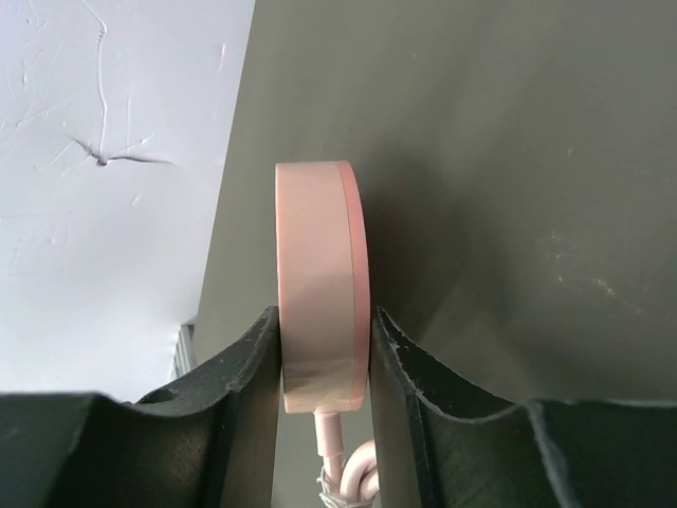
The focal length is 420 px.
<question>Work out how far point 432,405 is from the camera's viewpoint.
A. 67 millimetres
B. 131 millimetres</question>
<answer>A</answer>
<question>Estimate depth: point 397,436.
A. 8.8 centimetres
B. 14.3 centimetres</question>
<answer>A</answer>
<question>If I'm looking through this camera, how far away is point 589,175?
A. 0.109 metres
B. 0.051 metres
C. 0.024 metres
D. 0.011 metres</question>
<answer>A</answer>
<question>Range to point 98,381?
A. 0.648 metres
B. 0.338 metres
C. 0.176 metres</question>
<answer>A</answer>
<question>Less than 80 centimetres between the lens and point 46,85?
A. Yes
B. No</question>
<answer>A</answer>
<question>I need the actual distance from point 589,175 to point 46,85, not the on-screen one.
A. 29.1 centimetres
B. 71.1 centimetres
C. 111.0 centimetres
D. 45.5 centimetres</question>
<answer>D</answer>
